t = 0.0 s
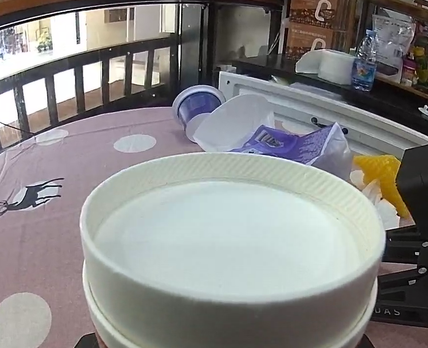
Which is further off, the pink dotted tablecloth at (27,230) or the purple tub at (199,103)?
purple tub

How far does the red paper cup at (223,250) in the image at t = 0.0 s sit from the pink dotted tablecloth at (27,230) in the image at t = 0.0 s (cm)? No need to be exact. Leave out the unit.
33

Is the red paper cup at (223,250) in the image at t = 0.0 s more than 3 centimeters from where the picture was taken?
Yes.

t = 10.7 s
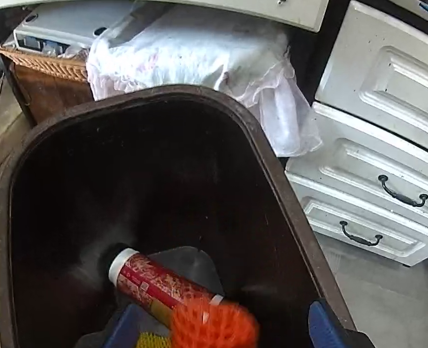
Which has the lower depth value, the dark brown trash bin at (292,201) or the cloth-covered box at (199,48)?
dark brown trash bin

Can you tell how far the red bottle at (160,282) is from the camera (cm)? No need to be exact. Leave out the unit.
38

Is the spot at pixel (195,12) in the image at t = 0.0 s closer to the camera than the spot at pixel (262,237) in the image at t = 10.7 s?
No.

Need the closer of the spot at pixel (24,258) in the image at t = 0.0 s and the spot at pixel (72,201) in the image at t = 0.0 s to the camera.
spot at pixel (24,258) in the image at t = 0.0 s

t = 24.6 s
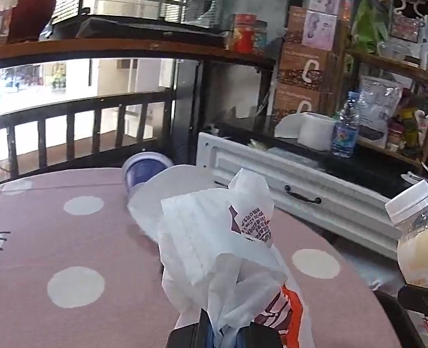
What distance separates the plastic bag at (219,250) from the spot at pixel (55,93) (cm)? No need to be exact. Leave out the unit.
133

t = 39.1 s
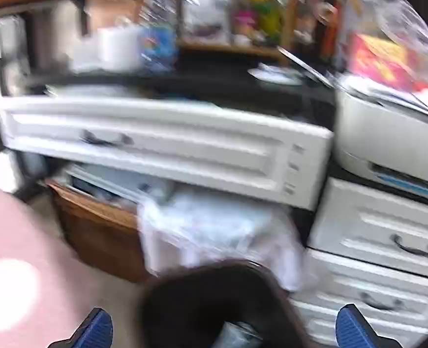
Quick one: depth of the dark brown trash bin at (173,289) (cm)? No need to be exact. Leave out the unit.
41

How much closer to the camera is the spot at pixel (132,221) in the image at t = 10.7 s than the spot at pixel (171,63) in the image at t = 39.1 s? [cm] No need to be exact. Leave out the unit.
22

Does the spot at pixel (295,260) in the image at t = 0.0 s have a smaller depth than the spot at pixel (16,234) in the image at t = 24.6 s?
Yes.

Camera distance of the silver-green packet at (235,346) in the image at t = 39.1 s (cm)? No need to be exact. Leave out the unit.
42

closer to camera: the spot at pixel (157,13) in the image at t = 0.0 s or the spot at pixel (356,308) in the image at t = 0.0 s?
spot at pixel (356,308) in the image at t = 0.0 s

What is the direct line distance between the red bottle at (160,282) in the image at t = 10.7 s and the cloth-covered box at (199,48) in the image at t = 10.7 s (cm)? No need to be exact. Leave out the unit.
33

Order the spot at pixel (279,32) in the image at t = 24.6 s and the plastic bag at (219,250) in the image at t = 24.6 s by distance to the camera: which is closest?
plastic bag at (219,250) in the image at t = 24.6 s

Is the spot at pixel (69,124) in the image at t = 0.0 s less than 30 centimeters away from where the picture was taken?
No.

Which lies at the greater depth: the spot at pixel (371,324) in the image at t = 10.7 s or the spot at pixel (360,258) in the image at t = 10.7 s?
spot at pixel (360,258) in the image at t = 10.7 s

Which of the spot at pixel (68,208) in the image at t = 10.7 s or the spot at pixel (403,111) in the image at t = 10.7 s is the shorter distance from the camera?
spot at pixel (68,208) in the image at t = 10.7 s

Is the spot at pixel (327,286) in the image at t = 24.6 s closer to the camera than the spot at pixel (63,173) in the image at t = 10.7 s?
No.

